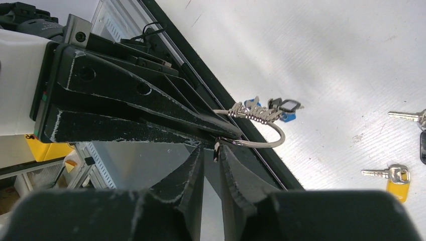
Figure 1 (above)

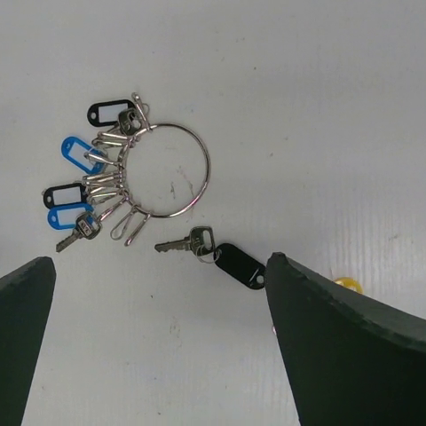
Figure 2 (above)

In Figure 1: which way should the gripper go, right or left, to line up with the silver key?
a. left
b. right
b.

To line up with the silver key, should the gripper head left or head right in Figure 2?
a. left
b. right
a.

